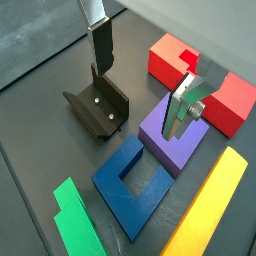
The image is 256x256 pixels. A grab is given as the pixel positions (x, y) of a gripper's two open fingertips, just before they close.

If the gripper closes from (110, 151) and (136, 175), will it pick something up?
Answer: Yes

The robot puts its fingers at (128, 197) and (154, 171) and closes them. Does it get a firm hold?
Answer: No

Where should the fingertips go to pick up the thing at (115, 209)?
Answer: [[105, 218], [130, 187]]

